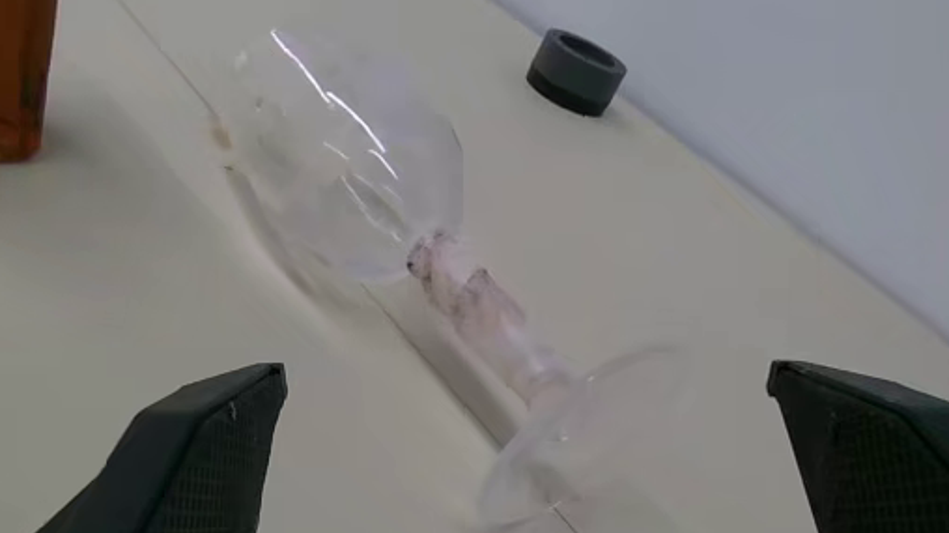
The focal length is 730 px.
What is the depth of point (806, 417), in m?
0.093
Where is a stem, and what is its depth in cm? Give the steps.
Position in the image: (488, 318)
Edges: (462, 339), (510, 298)
Size in the image = √((510 − 462)² + (339 − 298)²) = 63 px
True size ≈ 2.1 cm
Distance = focal length × true size ÷ size in the image = 730 × 2.1 ÷ 63 = 24.3 cm
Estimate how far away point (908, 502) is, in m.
0.072
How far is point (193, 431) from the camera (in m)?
0.072
